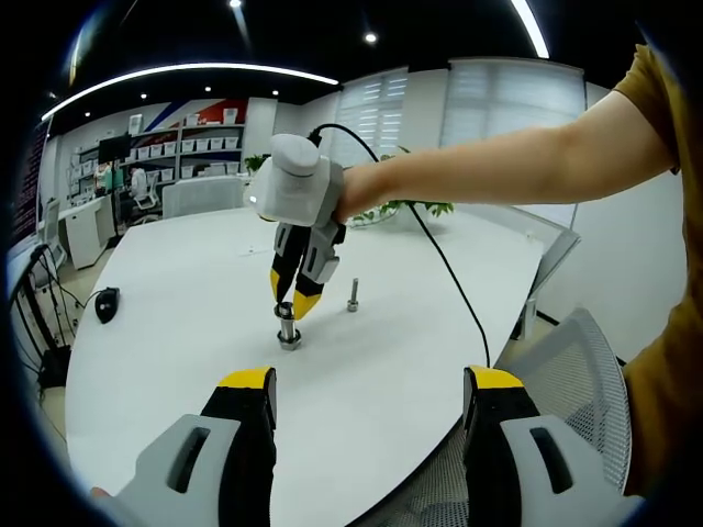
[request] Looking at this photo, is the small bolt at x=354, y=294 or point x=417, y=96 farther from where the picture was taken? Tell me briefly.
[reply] Looking at the small bolt at x=354, y=294 and point x=417, y=96, the one further back is point x=417, y=96.
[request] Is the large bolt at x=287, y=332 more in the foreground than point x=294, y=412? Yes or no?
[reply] No.
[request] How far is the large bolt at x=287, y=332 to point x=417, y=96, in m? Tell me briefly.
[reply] The distance of the large bolt at x=287, y=332 from point x=417, y=96 is about 3.408 m.
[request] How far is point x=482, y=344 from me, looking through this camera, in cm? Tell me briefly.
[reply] The camera is separated from point x=482, y=344 by 35.2 cm.
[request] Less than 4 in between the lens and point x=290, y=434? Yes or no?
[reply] No.
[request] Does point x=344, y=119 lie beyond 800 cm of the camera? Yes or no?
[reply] No.
